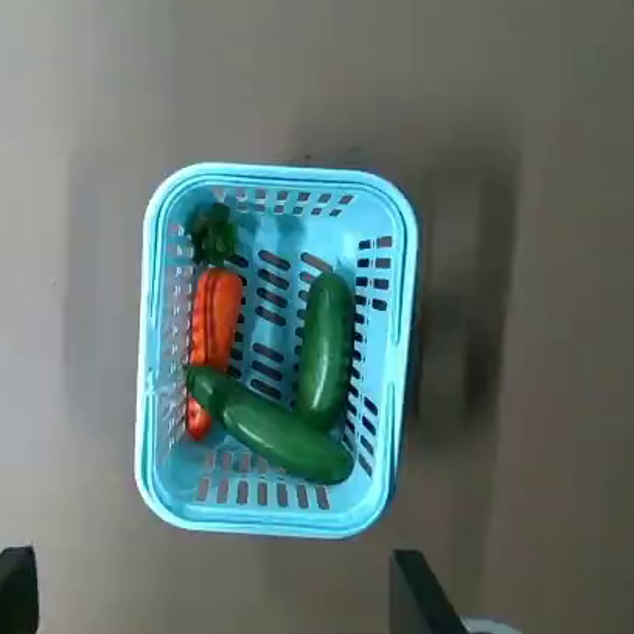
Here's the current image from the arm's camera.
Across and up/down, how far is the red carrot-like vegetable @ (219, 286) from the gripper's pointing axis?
21 millimeters to the left, 61 millimeters up
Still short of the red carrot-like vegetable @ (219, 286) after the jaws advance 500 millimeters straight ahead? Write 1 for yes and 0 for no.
0
